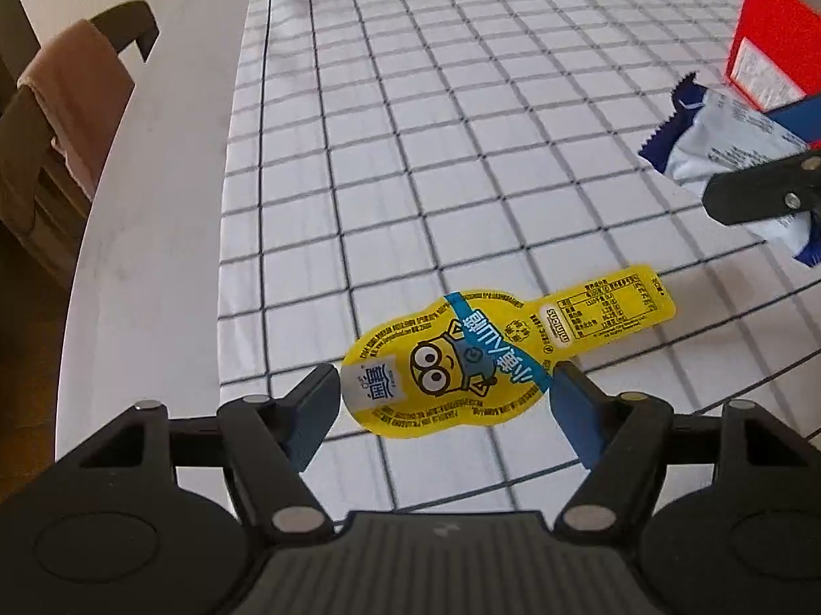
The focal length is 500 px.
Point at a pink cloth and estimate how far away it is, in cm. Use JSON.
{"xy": [79, 80], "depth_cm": 48.7}
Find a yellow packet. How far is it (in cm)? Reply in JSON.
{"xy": [477, 356], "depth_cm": 15.4}
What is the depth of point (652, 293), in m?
0.161
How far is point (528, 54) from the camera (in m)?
0.390
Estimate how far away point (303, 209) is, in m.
0.292
